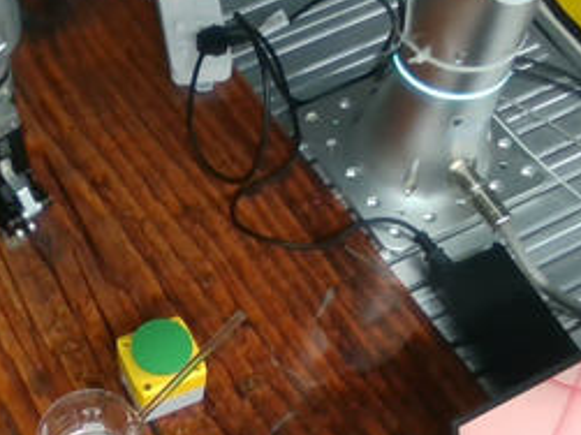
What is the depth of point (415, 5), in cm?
103.2
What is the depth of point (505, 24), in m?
0.994
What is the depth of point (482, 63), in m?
1.037
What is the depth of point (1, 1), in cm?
71.9
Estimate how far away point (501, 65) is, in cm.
105.1
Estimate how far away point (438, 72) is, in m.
1.059
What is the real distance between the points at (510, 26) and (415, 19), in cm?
9.1
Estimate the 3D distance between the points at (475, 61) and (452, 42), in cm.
3.3
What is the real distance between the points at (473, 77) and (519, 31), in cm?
6.1
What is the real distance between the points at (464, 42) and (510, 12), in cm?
5.1
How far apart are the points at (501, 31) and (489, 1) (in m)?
0.045
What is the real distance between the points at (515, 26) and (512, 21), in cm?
1.0
